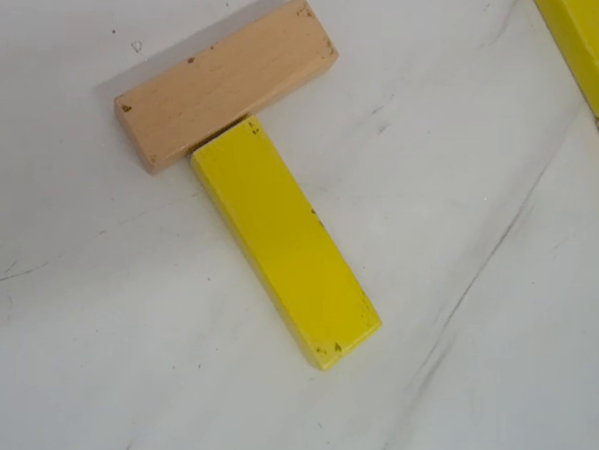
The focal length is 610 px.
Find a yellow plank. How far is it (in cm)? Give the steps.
Pixel: (285, 244)
Edges: (220, 134), (351, 350)
Apparent size = √((351 − 220)² + (350 − 134)²) = 253 px
Physical size ≈ 8.9 cm
Depth = focal length × physical size / apparent size = 610 × 8.9 / 253 = 21.5 cm
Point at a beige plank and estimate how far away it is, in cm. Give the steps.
Pixel: (224, 84)
Edges: (127, 136), (318, 21)
Apparent size = √((318 − 127)² + (136 − 21)²) = 223 px
Physical size ≈ 8.9 cm
Depth = focal length × physical size / apparent size = 610 × 8.9 / 223 = 24.3 cm
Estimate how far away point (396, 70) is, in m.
0.26
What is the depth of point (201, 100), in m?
0.23
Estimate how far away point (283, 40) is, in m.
0.24
